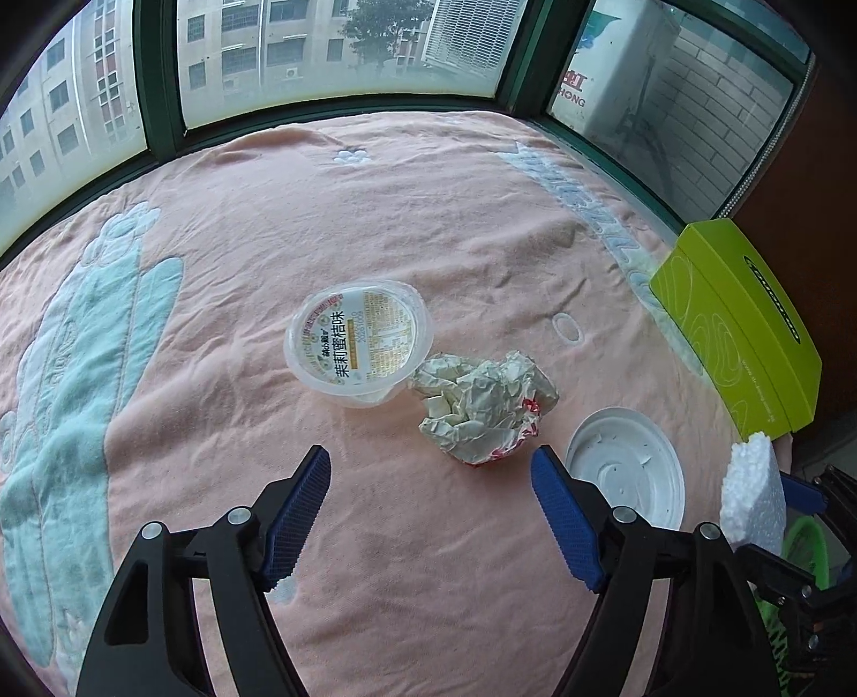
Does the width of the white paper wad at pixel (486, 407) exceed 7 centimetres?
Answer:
Nope
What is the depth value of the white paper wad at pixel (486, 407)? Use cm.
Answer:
Its depth is about 12.4 centimetres.
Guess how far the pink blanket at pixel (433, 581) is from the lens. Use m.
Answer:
0.127 metres, roughly.
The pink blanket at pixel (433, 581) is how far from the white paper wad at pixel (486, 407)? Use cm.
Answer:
About 8.5 centimetres.
